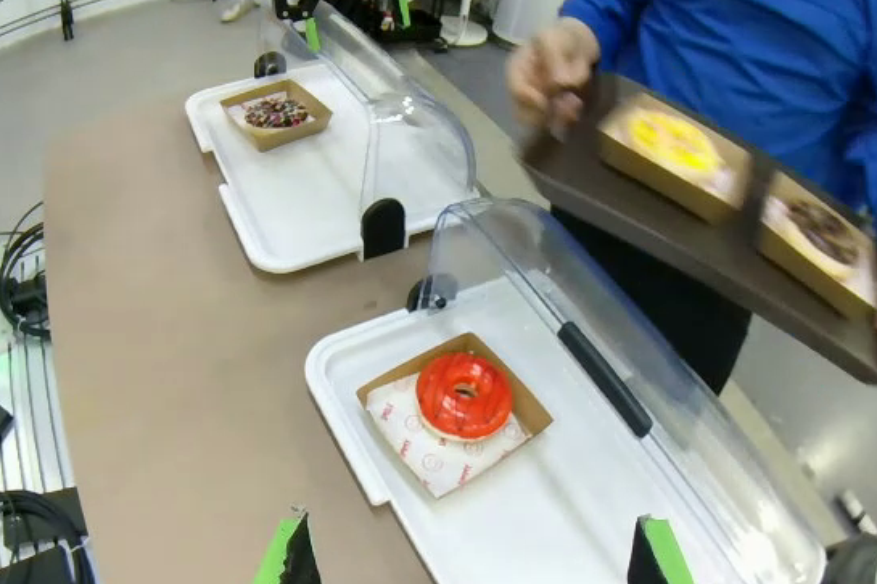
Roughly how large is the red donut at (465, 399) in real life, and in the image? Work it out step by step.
Physical size ≈ 9.0 cm
Opposite edges: (417, 396), (512, 396)
Size in the image = 512 − 417 = 95 px
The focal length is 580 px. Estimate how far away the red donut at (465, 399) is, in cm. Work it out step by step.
Distance = focal length × physical size / size in the image = 580 × 9.0 / 95 = 54.9 cm
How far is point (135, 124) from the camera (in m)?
0.781
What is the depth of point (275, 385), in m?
0.558
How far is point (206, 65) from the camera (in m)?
2.501
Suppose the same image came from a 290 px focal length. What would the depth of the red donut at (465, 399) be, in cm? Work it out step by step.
Distance = focal length × physical size / size in the image = 290 × 9.0 / 95 = 27.5 cm
